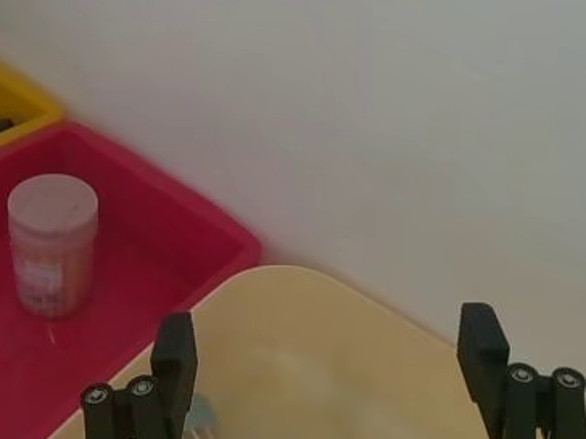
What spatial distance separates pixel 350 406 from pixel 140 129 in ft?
0.764

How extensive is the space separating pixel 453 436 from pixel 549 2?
9.90 inches

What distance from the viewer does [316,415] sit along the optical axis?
0.397 m

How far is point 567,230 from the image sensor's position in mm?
301

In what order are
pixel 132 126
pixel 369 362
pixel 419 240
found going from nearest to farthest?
1. pixel 419 240
2. pixel 369 362
3. pixel 132 126

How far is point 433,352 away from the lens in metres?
0.362

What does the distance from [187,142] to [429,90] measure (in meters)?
0.179

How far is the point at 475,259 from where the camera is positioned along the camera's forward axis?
1.113 feet

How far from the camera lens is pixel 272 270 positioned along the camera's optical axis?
37.6 cm

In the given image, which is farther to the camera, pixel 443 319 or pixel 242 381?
pixel 242 381

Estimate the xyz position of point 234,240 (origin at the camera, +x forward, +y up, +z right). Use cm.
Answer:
(40.0, -1.3, -3.7)

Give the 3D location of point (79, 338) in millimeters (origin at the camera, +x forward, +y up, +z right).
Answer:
(397, -74, -132)

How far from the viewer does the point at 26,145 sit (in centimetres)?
41.6

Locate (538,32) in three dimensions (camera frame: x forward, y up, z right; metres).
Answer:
(0.268, 0.081, 0.106)

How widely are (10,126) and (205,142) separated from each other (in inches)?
6.17

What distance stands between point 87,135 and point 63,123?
21 millimetres

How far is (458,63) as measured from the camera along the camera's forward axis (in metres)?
0.294

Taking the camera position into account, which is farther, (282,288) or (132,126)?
(132,126)

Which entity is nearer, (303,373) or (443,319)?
(443,319)

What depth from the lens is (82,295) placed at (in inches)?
15.94

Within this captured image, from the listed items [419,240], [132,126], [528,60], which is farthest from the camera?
[132,126]

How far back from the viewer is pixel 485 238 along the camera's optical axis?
1.083ft

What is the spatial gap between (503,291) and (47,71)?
357 mm
